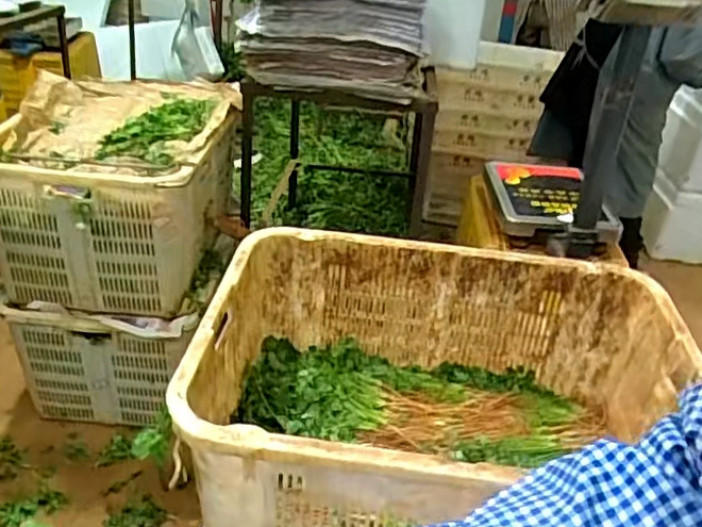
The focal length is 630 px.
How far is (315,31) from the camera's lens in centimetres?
149.5

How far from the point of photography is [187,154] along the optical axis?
133.7 centimetres

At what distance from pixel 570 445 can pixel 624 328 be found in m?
0.214

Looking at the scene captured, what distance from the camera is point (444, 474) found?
67.3 centimetres

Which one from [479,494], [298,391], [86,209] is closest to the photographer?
[479,494]

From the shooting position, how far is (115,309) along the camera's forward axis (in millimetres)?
1422

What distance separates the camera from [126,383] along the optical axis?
1531mm

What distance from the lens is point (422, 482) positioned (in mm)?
687

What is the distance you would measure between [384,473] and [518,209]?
121.7 cm

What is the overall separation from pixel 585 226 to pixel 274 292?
876 millimetres

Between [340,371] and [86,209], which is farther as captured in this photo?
[86,209]

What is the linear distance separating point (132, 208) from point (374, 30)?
71.3 cm

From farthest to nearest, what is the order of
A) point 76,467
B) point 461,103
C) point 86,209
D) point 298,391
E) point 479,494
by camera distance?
point 461,103
point 76,467
point 86,209
point 298,391
point 479,494

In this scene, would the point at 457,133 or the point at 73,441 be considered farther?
the point at 457,133

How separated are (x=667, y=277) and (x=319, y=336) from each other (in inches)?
78.64

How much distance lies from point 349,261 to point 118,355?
707 millimetres

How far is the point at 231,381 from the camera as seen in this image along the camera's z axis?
972 millimetres

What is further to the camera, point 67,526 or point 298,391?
point 67,526

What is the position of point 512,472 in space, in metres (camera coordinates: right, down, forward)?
(0.169, 0.218, 0.671)

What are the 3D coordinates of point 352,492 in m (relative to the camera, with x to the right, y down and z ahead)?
(0.002, 0.258, 0.723)

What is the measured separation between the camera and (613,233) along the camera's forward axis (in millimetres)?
1684

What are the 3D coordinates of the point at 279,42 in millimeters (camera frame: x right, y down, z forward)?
(-174, -535, 1517)

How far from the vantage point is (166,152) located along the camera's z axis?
58.46 inches
